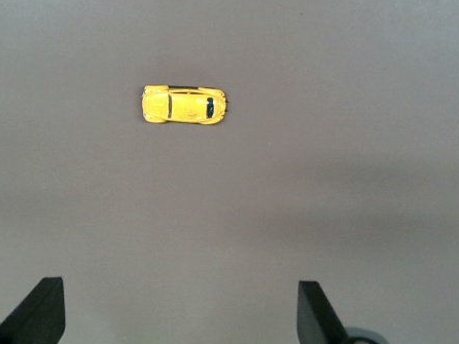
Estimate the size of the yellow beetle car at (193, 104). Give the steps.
Actual span ≈ 10.4 cm
Edges: (142, 103), (225, 105)
Span in the image = √((225 - 142)² + (105 - 103)²) = 83 px
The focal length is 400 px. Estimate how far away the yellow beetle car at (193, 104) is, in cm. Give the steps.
Distance from the camera = focal length · actual span / span in the image = 400 · 10.4 / 83 = 50.1 cm
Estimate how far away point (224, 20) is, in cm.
49.6
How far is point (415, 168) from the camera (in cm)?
53.5
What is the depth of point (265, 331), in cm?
59.7
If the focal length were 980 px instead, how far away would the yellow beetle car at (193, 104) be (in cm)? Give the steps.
Distance from the camera = focal length · actual span / span in the image = 980 · 10.4 / 83 = 122.8 cm
